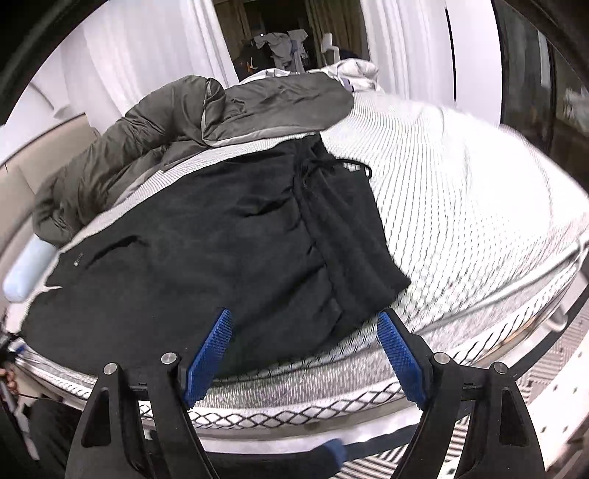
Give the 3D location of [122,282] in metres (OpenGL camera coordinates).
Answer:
(-0.210, -0.032, -0.205)

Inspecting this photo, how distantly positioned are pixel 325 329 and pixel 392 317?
5.4cm

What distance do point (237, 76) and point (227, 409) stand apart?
75.88 inches

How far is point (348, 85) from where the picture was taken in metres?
0.941

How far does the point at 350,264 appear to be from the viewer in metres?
0.155

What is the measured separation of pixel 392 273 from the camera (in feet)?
0.485

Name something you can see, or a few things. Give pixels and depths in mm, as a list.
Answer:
- black pants (220, 251): 205 mm

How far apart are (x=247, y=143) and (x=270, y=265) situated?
54.6cm

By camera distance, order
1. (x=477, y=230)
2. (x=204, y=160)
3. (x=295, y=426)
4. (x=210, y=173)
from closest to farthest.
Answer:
1. (x=295, y=426)
2. (x=477, y=230)
3. (x=210, y=173)
4. (x=204, y=160)

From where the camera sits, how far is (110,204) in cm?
60.3

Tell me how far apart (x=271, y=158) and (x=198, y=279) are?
24.3 centimetres

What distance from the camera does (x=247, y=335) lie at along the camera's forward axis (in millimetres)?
142

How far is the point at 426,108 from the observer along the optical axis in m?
0.502

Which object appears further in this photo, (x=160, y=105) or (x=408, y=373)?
(x=160, y=105)

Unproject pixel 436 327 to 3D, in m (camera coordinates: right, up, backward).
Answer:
(0.101, -0.054, -0.141)

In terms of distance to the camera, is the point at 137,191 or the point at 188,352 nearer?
the point at 188,352

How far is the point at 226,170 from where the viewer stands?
0.383 metres

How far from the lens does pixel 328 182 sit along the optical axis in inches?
8.12
